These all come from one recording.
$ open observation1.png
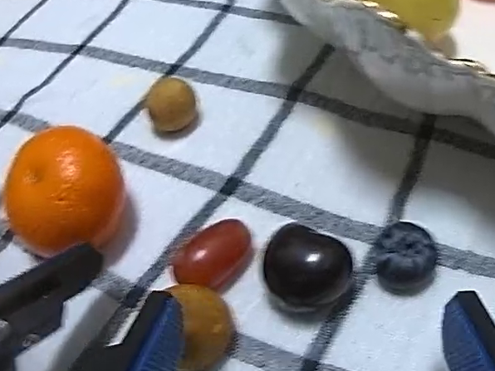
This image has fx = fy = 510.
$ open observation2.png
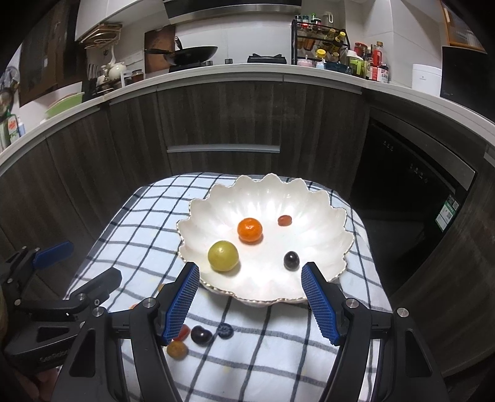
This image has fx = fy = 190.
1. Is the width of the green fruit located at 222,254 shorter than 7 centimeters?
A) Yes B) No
A
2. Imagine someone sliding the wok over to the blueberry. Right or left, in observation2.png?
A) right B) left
A
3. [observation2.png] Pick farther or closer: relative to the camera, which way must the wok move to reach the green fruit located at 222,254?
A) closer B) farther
A
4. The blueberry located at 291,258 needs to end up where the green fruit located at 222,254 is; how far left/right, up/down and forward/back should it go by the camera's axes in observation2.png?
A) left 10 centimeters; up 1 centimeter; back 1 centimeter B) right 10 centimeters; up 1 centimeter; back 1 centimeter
A
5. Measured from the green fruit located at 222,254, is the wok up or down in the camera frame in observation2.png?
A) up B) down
A
